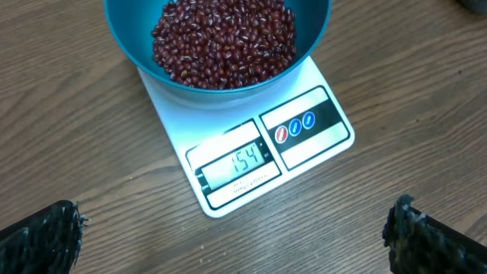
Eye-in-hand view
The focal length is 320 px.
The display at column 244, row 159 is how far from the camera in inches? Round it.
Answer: 11 inches.
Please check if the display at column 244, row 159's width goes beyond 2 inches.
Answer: No
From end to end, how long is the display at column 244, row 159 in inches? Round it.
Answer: My estimate is 2 inches.
